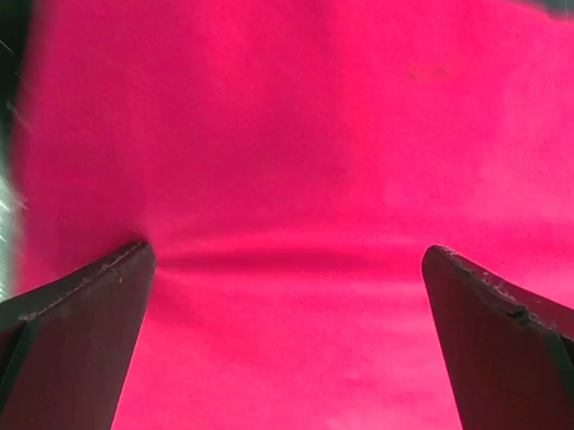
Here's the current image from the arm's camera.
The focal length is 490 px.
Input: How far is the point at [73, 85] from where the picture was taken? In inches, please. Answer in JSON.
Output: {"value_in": 5.0}
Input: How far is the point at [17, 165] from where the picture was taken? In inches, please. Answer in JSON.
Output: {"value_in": 5.2}
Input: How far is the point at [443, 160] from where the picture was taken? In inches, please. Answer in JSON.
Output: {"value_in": 6.9}
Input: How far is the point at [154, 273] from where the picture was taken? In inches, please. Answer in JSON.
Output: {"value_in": 6.2}
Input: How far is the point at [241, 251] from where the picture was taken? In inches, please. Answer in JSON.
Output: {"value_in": 6.4}
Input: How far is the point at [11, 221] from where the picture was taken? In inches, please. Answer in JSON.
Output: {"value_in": 5.4}
